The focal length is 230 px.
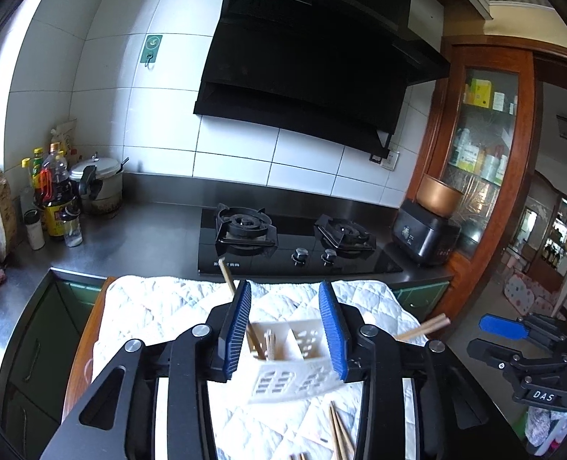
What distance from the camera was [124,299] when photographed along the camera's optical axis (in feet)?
1.254

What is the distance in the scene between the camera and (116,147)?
2.437ft

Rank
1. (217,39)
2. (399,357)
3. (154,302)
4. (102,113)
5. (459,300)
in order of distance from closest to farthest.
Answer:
(399,357)
(154,302)
(217,39)
(102,113)
(459,300)

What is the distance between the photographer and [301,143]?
0.971 metres

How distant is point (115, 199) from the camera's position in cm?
69.5

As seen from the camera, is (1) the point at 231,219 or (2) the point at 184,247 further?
(1) the point at 231,219

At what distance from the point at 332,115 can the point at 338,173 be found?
0.302m

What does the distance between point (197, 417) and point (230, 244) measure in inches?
27.61

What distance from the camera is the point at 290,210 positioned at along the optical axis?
107.6 centimetres

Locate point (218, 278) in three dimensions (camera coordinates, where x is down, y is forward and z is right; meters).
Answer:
(0.124, 0.565, -0.164)

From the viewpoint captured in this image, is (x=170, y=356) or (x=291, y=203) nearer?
(x=170, y=356)

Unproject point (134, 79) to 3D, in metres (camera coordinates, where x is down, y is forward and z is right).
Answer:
(-0.597, 0.638, -0.596)

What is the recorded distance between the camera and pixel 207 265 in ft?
1.981

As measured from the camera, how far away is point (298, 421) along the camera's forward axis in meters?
0.262

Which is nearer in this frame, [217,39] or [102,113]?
[217,39]

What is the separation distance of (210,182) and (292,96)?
1.557ft

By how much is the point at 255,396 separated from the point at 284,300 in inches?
10.48

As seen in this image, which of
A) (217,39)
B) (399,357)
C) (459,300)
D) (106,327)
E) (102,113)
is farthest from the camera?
(459,300)

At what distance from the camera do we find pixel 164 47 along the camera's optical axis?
2.012 ft

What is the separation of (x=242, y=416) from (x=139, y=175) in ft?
2.999

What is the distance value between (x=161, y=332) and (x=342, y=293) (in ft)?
1.467

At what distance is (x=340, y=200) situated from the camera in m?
1.132

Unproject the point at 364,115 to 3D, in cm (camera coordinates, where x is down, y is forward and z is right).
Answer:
(-50.3, 88.4, 35.6)
